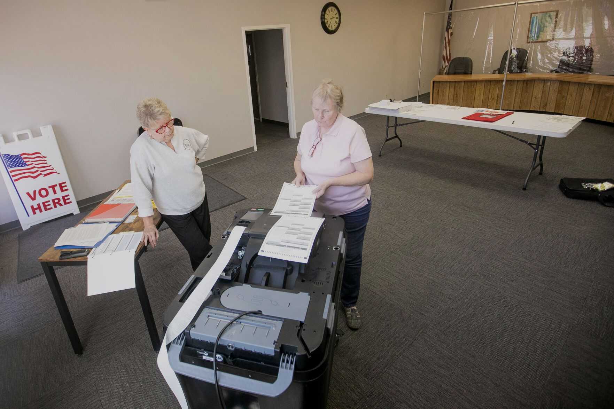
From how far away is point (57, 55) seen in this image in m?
3.37

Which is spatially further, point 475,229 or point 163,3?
point 163,3

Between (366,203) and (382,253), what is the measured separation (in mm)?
1068

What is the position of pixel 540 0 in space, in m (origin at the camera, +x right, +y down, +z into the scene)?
(3.61, -3.16, 5.26)

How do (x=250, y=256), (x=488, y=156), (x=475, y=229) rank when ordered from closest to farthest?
(x=250, y=256) < (x=475, y=229) < (x=488, y=156)

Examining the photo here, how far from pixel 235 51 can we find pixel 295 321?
459cm

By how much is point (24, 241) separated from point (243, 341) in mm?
3462

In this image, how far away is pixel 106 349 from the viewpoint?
6.56 feet

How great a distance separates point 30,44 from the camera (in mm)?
3205

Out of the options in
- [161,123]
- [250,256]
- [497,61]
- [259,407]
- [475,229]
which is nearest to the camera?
[259,407]

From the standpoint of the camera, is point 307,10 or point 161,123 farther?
point 307,10

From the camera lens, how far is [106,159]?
3932 mm

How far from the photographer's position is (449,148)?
4.95 meters

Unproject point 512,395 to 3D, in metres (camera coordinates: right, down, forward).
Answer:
(0.99, 0.92, 1.63)

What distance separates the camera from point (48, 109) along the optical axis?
344 centimetres

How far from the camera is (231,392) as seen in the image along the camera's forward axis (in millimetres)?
953

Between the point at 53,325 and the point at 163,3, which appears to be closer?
the point at 53,325

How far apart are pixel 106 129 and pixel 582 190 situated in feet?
16.5

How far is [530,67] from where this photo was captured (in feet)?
20.3

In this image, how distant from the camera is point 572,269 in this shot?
95.0 inches

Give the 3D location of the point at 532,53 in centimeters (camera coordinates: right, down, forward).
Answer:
(405, -272, 610)

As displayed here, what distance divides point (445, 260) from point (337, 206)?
133cm

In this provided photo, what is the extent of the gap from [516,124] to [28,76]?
4824 millimetres
